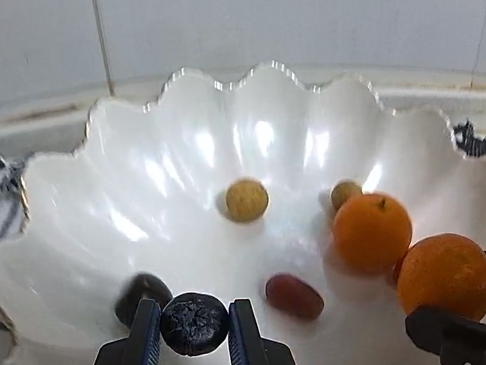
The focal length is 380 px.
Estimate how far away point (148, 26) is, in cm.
24.6
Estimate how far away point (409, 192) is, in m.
0.230
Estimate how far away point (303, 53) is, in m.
0.272
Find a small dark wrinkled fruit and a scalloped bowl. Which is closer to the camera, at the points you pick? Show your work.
Small dark wrinkled fruit: at (196, 319), depth ≈ 11.3 cm
Scalloped bowl: at (134, 201), depth ≈ 22.6 cm
Compare the depths: 11.3 < 22.6
Closer: small dark wrinkled fruit
